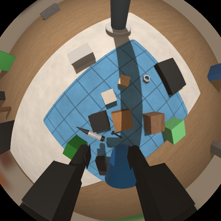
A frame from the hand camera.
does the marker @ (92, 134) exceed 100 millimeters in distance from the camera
Yes.
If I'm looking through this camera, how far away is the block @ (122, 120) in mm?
The range from the camera to the block @ (122, 120) is 180 millimeters.
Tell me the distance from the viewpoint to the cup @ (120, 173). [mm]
The cup @ (120, 173) is at a depth of 178 millimeters.
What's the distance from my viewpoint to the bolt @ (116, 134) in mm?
The estimated depth of the bolt @ (116, 134) from the camera is 220 millimeters.
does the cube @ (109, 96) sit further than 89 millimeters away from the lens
Yes.
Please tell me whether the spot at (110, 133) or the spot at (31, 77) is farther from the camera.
Of the spot at (110, 133) and the spot at (31, 77), the camera is farther from the spot at (31, 77).
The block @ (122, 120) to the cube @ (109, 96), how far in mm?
The straight-line distance between the block @ (122, 120) and the cube @ (109, 96) is 61 millimeters.
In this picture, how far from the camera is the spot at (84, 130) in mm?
The spot at (84, 130) has a depth from the camera of 215 millimeters.
